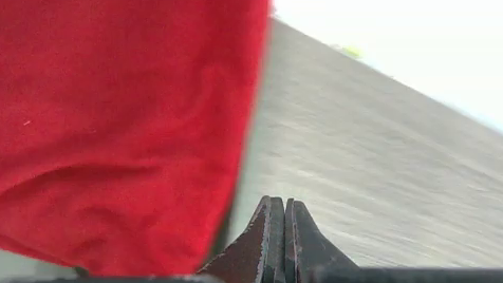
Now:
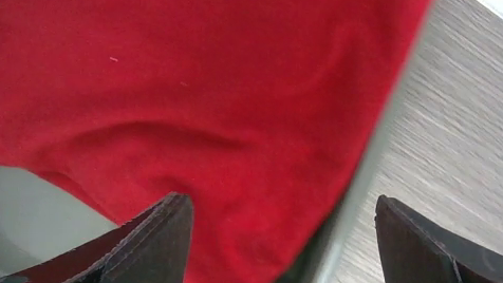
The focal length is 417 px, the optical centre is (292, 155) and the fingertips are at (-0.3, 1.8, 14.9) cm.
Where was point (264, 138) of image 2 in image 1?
[165, 161]
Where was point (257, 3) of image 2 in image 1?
[138, 60]
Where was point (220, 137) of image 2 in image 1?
[129, 167]
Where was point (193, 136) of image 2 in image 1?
[107, 170]
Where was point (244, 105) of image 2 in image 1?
[143, 138]
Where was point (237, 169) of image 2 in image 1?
[148, 188]
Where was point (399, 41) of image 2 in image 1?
[250, 73]
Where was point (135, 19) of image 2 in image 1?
[40, 87]
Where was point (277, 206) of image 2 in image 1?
[186, 211]
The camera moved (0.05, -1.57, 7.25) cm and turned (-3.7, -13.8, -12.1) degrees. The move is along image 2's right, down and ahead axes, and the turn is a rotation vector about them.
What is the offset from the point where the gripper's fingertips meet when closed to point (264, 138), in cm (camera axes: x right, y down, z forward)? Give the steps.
Match in image 1: (165, 161)
Lens distortion: small
Corrected for the turn = (165, 161) rotated by (3.7, 13.8, 12.1) degrees = (273, 119)
Parallax in y = 119 − 138 = -19 px
Pixels from centre = 119 − 155 = -36 px
Depth = (focal length × move down − pixels from centre × move ahead) / parallax = (417 × (-1.57) − (-36) × 7.25) / (-19) = (-654.69 − (-261)) / (-19) = -393.69 / (-19) = 20.7 cm
Right of the camera = (x − centre x) × depth / focal length = (264 − 292) × 20.7 / 417 = -1.4 cm
Down from the camera = (y − centre y) × depth / focal length = (138 − 155) × 20.7 / 417 = -0.8 cm
Offset = (right, down, depth) − fingertips = (-1.4, -0.8, 20.7) − (-0.3, 1.8, 14.9) = (-1.1, -2.6, 5.8) cm
Between the fingers? no
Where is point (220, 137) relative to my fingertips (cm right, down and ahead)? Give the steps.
Match in image 1: (129, 167)
Lens distortion: small
Corrected for the turn = (129, 167) rotated by (3.7, 13.8, 12.1) degrees = (240, 118)
Parallax in x = 240 − 220 = 20 px
Pixels from centre = 240 − 292 = -52 px
Depth = (focal length × move right − pixels from centre × move ahead) / parallax = (417 × 0.05 − (-52) × 7.25) / 20 = (20.85 − (-377)) / 20 = 397.85 / 20 = 19.9 cm
Right of the camera = (x − centre x) × depth / focal length = (220 − 292) × 19.9 / 417 = -3.4 cm
Down from the camera = (y − centre y) × depth / focal length = (137 − 155) × 19.9 / 417 = -0.9 cm
Offset = (right, down, depth) − fingertips = (-3.4, -0.9, 19.9) − (-0.3, 1.8, 14.9) = (-3.1, -2.7, 5.0) cm
Between the fingers? no
